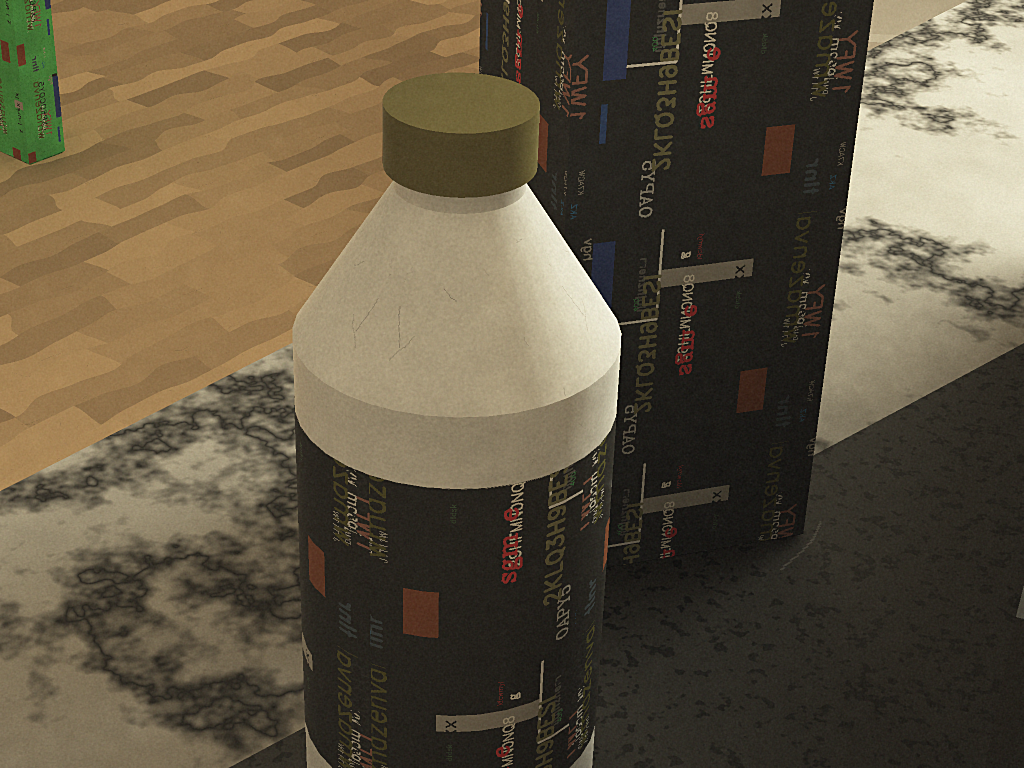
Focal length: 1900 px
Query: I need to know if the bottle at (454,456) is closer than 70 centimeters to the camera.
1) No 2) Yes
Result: 2
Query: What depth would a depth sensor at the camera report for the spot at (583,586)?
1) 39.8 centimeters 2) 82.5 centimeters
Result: 1
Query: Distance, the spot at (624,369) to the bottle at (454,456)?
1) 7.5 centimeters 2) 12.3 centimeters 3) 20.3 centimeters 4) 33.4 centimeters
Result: 2
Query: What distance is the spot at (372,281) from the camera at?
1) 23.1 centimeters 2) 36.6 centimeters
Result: 2
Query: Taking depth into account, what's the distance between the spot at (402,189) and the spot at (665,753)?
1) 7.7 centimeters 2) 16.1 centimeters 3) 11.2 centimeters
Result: 2
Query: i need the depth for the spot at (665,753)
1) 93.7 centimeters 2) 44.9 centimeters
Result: 2
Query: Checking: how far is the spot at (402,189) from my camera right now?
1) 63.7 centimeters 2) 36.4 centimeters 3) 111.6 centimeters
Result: 2
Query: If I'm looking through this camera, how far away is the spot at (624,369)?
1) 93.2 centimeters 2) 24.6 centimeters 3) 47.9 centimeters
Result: 3
